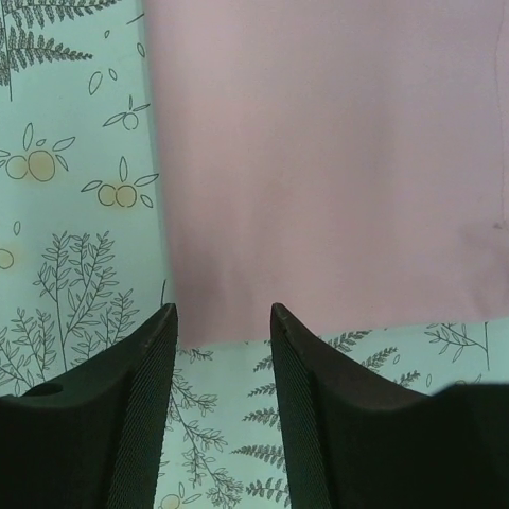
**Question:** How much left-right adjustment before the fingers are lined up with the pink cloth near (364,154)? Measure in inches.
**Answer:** Right by 2.6 in.

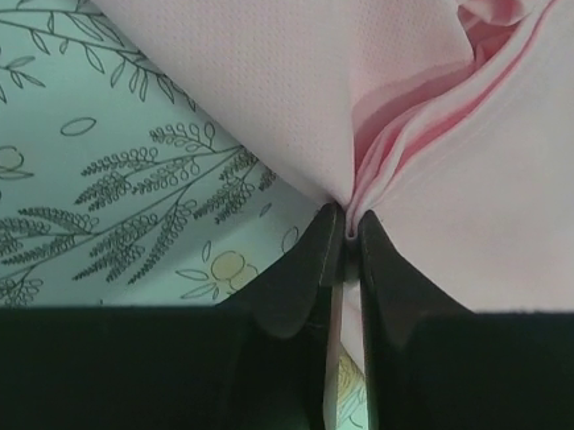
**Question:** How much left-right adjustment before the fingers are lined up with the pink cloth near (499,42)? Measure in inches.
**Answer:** Right by 2.0 in.

